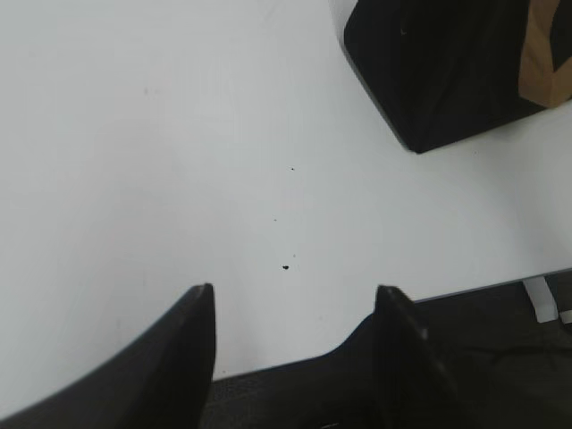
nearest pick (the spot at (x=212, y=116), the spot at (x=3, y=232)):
The spot at (x=3, y=232).
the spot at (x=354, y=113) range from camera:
41.0 cm.
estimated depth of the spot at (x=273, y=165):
37.8 cm.
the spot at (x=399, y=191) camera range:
37.9 cm.
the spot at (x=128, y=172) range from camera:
36.2 cm.
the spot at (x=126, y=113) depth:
38.6 cm.
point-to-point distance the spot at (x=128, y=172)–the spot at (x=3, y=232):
9.9 cm.
